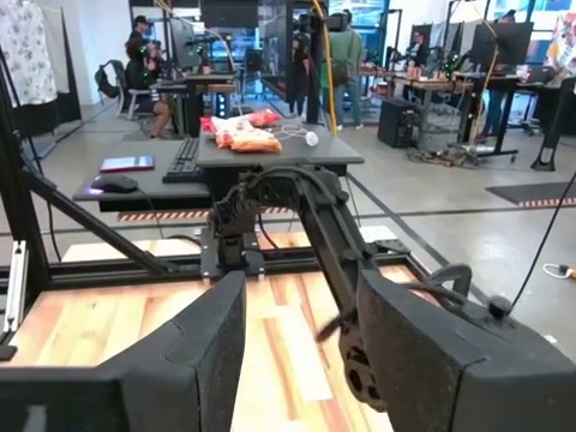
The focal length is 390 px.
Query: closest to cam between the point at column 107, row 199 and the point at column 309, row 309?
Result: the point at column 309, row 309
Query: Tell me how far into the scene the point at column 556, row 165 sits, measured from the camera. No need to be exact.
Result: 172 in
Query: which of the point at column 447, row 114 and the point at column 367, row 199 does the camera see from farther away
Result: the point at column 447, row 114
